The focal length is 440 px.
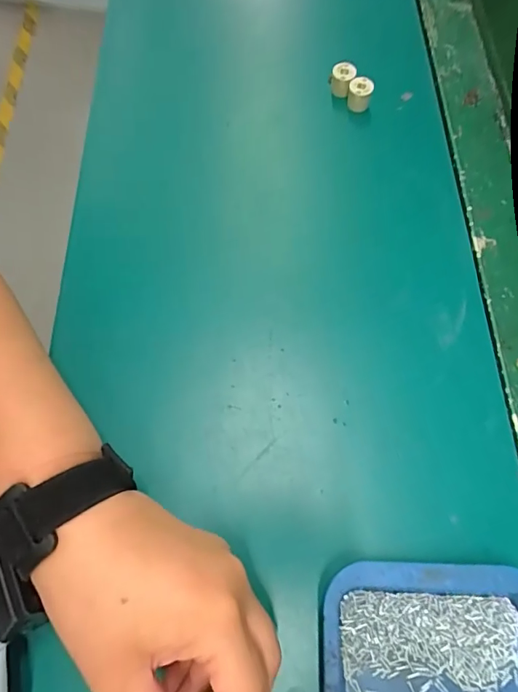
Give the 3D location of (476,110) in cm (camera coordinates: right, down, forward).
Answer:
(18.3, -19.8, 37.3)

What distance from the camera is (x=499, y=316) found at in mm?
308

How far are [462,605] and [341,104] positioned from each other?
381 mm

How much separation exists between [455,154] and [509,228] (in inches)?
3.02

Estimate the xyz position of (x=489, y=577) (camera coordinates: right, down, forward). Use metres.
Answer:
(0.120, 0.120, 0.231)

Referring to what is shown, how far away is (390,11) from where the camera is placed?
40.6 centimetres

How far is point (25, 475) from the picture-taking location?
197mm

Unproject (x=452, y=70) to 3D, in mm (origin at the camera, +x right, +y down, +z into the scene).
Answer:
(170, -242, 390)

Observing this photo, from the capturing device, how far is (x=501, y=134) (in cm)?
36.5

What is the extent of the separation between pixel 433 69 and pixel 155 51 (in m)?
0.25

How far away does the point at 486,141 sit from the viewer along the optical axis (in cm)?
35.9

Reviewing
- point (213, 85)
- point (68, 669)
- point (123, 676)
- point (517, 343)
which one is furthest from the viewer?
point (213, 85)

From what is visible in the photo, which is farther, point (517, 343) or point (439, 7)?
point (439, 7)

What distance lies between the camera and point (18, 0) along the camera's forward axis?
1.20m

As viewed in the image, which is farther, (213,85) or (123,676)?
(213,85)

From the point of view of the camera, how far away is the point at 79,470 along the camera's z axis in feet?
0.69

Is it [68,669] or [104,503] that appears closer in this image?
[104,503]

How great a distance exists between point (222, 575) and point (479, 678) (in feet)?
0.50

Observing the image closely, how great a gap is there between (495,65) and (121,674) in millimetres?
520

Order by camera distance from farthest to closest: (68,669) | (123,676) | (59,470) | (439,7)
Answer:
1. (439,7)
2. (68,669)
3. (59,470)
4. (123,676)

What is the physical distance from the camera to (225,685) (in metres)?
0.18

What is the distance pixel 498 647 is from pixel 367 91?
1.301 ft

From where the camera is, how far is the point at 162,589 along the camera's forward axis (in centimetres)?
18.5
